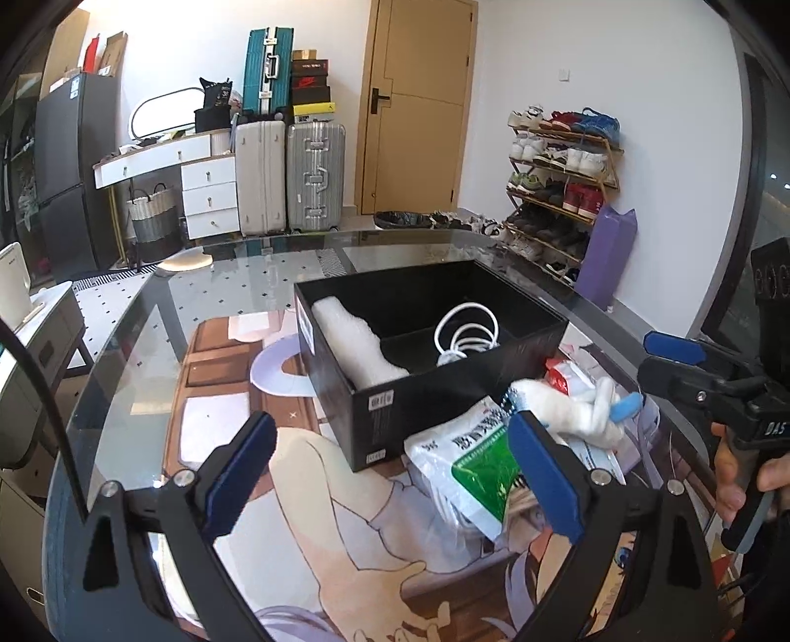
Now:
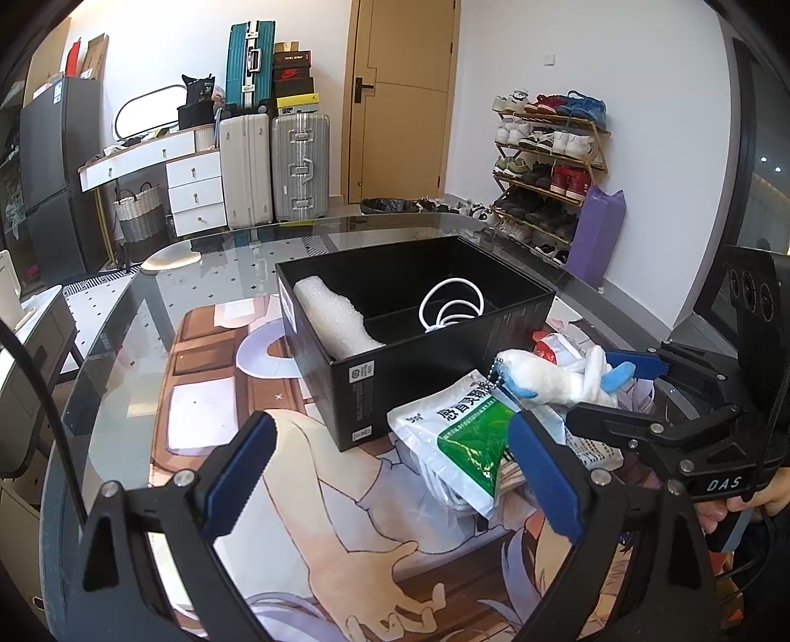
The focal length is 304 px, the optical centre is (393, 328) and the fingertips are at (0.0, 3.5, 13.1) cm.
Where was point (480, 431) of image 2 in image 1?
[492, 460]
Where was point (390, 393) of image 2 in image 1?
[406, 420]
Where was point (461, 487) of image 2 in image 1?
[471, 512]
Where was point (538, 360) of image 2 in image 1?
[551, 391]
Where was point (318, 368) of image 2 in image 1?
[334, 389]
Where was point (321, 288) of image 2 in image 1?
[338, 310]
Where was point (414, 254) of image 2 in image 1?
[431, 278]
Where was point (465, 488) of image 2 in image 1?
[475, 513]
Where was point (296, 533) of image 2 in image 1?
[307, 550]
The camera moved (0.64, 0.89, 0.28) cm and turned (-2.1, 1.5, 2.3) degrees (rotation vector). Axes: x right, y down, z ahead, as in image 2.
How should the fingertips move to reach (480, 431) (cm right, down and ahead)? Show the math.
Same point in image 1: (492, 460)
Lens distortion: too large to triangulate
Depth by eye ≈ 13.8 cm
Right of the camera ≈ 4.3 cm
Down from the camera ≈ 5.1 cm
From the fingertips = (right, down, depth) − fingertips = (4.3, 5.1, 13.8) − (0.0, 3.5, 13.1) = (4.3, 1.6, 0.7) cm
Between the fingers? maybe
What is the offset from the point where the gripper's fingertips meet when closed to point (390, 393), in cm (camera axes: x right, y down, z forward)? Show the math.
Same point in image 1: (406, 420)
Lens distortion: too large to triangulate
Depth by eye ≈ 15.8 cm
Right of the camera = (x − centre x) × depth ÷ focal length = (390 − 393) × 15.8 ÷ 304 = -0.2 cm
Down from the camera = (y − centre y) × depth ÷ focal length = (393 − 328) × 15.8 ÷ 304 = 3.4 cm
From the fingertips = (right, down, depth) − fingertips = (-0.2, 3.4, 15.8) − (0.0, 3.5, 13.1) = (-0.2, -0.1, 2.7) cm
Between the fingers? no
